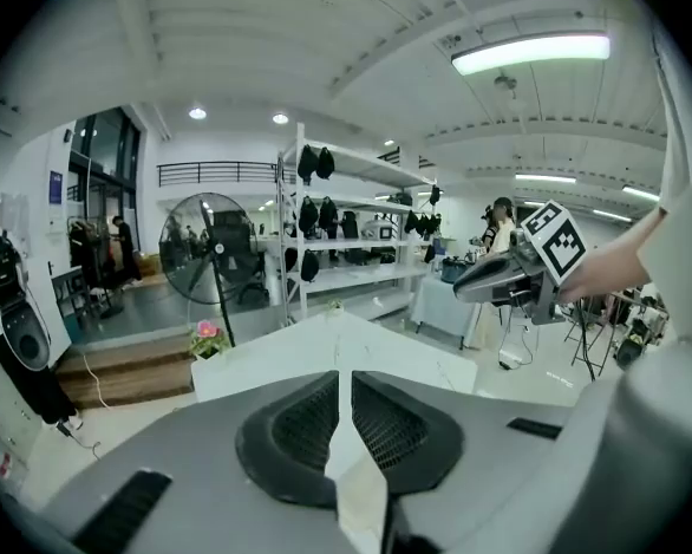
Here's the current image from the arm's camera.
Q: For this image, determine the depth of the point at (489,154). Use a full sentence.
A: The depth of the point at (489,154) is 8.6 ft.
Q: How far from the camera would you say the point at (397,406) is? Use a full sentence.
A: Along the camera's viewing axis, the point at (397,406) is 0.2 ft out.
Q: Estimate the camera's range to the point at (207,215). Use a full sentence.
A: The point at (207,215) has a depth from the camera of 3.2 ft.
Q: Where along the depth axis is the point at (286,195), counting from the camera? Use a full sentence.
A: The distance between the lens and the point at (286,195) is 5.2 ft.
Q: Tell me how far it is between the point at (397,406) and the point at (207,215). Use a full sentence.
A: A straight line from the point at (397,406) to the point at (207,215) would be 4.6 ft long.
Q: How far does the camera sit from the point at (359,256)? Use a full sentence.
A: The point at (359,256) sits 9.4 ft from the camera.
